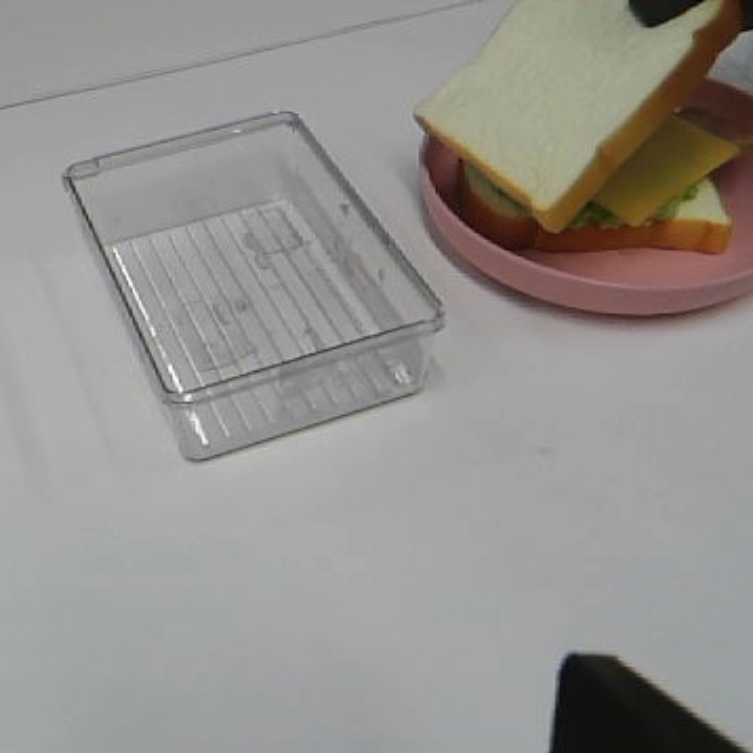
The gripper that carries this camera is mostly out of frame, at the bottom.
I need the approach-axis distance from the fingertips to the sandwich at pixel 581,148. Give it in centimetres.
40.8 cm
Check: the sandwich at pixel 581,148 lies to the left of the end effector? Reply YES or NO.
NO
